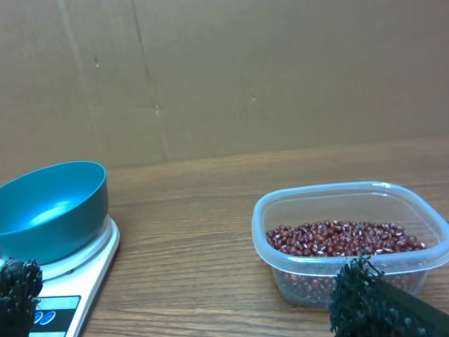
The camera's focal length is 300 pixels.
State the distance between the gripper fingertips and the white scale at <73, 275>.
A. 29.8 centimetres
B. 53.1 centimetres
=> A.
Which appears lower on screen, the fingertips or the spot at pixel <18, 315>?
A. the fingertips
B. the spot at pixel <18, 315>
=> B.
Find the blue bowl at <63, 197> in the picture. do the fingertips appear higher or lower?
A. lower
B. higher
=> A.
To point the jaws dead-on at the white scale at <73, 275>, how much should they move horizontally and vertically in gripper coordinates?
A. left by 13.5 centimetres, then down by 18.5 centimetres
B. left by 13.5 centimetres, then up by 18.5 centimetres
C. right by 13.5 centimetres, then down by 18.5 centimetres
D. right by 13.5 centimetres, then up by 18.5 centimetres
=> A.
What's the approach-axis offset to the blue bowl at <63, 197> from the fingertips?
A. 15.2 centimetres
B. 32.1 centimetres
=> B.
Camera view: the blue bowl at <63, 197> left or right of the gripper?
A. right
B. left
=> B.
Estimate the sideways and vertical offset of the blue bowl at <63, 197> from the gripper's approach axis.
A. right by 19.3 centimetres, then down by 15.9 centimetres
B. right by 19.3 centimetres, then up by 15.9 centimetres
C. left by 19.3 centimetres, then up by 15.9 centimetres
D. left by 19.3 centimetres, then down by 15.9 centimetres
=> D.
